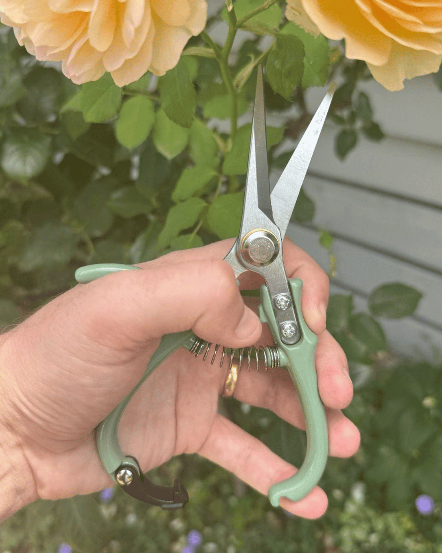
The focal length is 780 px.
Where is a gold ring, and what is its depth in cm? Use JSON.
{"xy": [231, 378], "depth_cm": 37.5}
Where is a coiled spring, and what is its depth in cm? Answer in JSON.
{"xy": [248, 352], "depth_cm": 31.1}
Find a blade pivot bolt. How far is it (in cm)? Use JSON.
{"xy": [259, 247], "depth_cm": 30.9}
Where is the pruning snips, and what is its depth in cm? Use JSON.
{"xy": [271, 312], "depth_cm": 31.4}
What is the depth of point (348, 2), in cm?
24.3
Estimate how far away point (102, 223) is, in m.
0.395
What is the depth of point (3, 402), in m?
0.331
